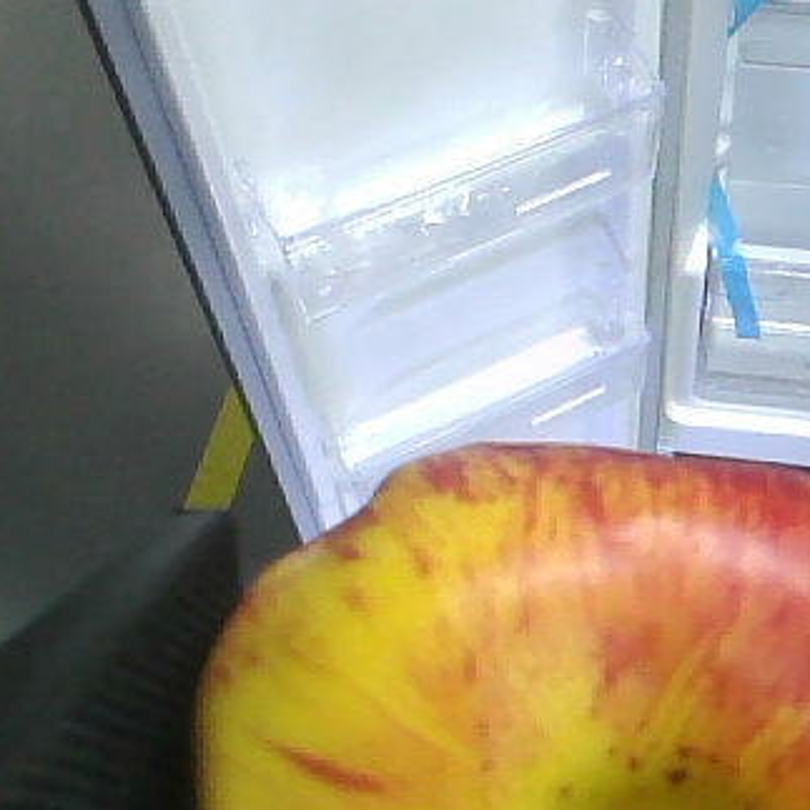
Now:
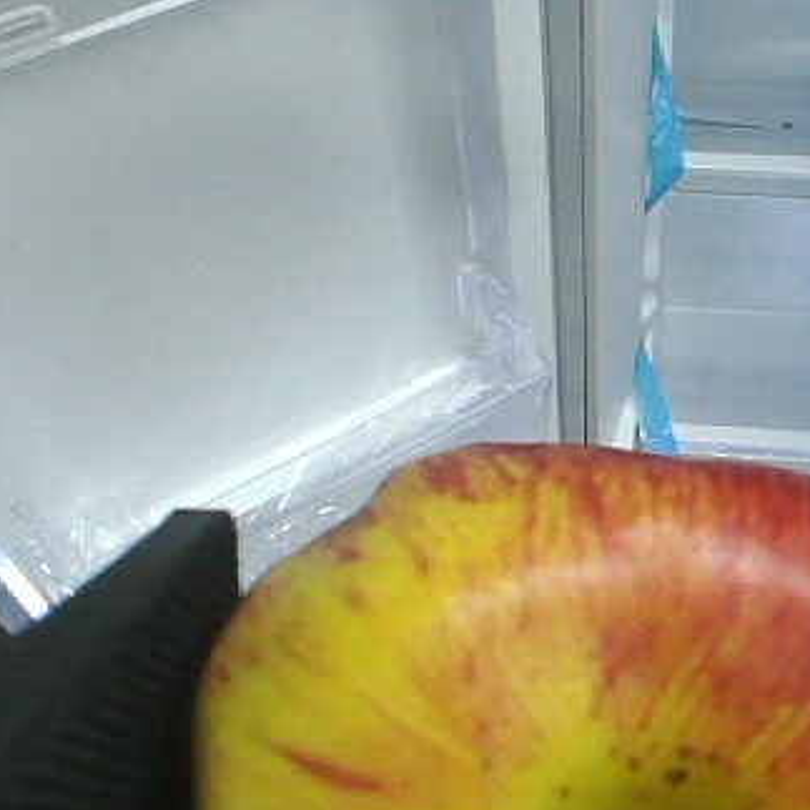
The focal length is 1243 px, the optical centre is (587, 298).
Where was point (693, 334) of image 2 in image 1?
[755, 201]
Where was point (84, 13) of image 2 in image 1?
out of view
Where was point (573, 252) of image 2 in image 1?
[678, 21]
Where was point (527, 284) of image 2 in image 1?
[643, 35]
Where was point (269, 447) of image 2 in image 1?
[421, 169]
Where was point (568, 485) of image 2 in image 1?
moved
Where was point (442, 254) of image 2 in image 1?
[573, 4]
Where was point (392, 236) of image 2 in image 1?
out of view
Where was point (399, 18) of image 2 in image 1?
out of view
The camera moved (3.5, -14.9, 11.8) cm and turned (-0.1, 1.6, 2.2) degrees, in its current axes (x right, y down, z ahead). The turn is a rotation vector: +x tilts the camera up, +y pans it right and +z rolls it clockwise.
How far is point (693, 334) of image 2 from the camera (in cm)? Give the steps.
In image 1: (755, 201)
Lens distortion: small
Corrected for the turn = (755, 201) rotated by (0.1, -1.6, -2.2) degrees = (716, 193)
Disparity in y = 193 - 334 = -141 px
Pixels from centre = 193 - 298 = -105 px
Depth = (focal length × move down - pixels from centre × move ahead) / disparity = (1243 × (-14.9) - (-105) × 11.8) / (-141) = (-18520.7 - (-1239)) / (-141) = -17281.7 / (-141) = 122.6 cm
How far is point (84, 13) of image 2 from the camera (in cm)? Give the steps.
In image 1: out of view, so can't triangulate
Depth ≈ 34.5 cm
